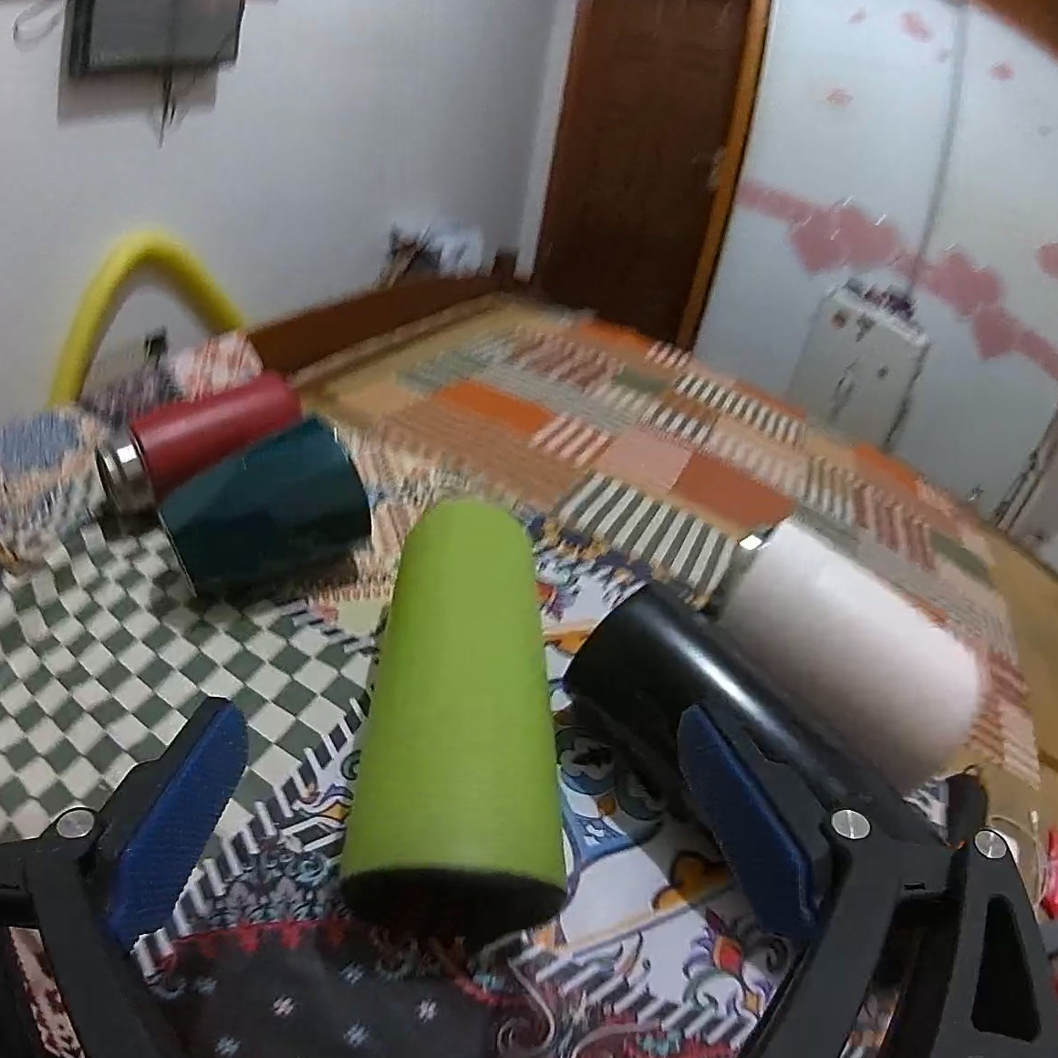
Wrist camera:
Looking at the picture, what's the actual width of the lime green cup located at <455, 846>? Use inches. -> Approximately 2.2in.
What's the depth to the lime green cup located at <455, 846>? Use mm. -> Approximately 122mm.
